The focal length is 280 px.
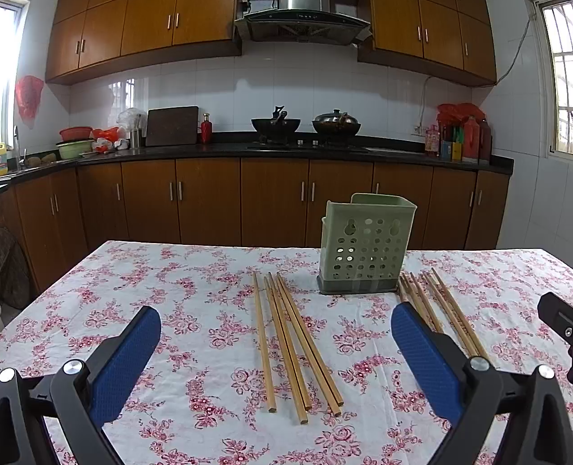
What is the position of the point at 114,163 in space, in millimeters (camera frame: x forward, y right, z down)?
(1380, -1010, -405)

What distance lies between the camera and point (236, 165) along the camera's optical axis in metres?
1.431

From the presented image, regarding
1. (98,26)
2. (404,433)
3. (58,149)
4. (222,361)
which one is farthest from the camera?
(58,149)

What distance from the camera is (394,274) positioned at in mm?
396

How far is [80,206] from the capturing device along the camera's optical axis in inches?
57.05

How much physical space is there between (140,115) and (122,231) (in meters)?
0.921

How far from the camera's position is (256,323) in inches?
12.91

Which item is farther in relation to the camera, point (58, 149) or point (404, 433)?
point (58, 149)

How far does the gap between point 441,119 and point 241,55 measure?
5.196 ft

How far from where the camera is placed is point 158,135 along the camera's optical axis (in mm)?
1786

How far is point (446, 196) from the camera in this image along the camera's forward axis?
1531mm

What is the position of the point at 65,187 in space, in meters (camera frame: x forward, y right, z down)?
(1.273, -1.335, -0.270)

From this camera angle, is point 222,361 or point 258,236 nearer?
point 222,361

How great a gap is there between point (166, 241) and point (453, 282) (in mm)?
1526

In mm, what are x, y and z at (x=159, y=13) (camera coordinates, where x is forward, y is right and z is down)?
(1235, -803, -1413)

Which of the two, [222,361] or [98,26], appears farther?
[98,26]

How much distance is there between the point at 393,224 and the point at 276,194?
1168mm

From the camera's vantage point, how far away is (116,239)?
1.542m

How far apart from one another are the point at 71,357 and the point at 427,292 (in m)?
0.500

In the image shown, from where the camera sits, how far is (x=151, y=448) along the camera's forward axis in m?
0.151

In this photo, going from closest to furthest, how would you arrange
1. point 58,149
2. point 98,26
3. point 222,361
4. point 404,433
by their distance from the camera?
point 404,433
point 222,361
point 98,26
point 58,149

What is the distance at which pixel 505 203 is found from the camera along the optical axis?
1555 millimetres

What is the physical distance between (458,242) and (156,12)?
2546mm
